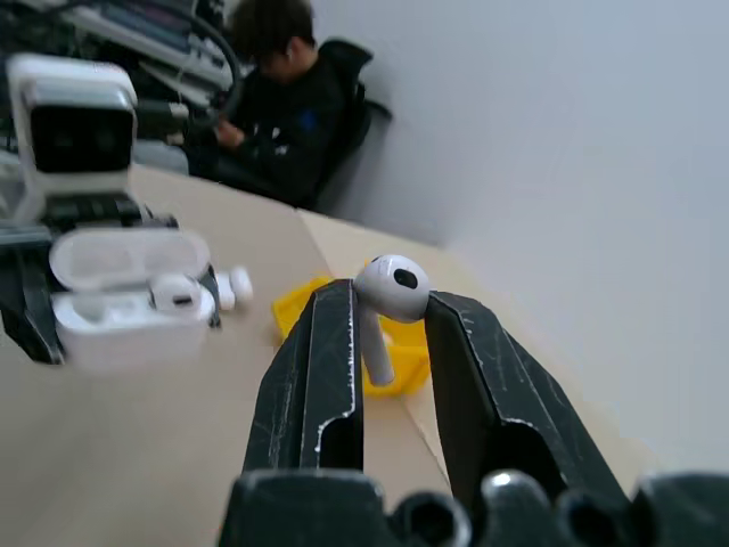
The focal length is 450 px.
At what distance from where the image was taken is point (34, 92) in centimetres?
17.1

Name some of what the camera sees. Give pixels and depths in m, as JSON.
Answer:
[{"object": "single earbud", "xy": [387, 294], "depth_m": 0.093}]

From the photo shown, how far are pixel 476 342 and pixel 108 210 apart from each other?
0.193 metres

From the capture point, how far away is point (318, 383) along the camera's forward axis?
6.2 cm

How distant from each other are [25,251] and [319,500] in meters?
0.179

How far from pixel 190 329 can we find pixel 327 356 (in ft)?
0.376

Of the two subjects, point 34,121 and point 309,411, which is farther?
point 34,121

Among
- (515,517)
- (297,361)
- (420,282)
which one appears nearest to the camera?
(515,517)

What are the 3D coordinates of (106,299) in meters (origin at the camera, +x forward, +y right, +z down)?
(0.159, -0.089, 0.010)

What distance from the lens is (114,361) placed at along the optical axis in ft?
0.515

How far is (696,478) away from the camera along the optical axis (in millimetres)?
45

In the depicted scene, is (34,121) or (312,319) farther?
(34,121)

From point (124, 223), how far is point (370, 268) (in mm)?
152

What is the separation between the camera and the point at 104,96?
0.184 metres

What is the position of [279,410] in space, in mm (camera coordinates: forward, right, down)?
(60, -10, 19)

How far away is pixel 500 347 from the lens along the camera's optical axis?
70 millimetres

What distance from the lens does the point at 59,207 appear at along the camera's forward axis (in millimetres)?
200

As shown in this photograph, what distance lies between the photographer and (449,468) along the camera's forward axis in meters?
0.075
